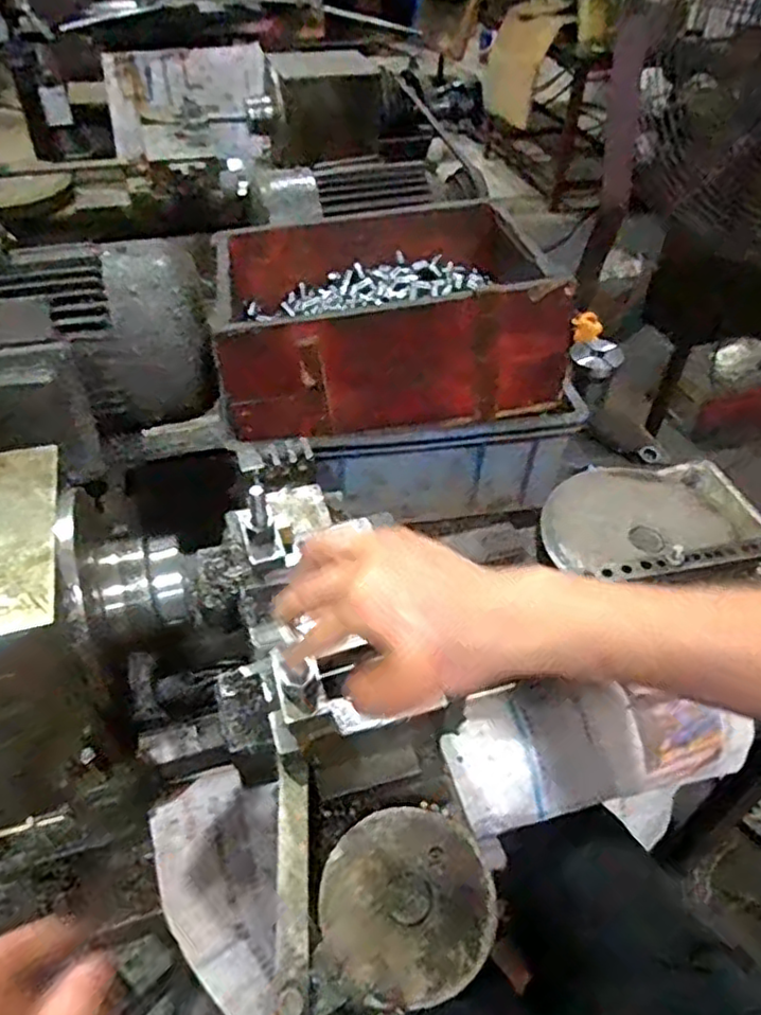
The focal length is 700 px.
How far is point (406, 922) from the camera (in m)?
0.393
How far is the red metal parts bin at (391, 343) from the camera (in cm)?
77.5
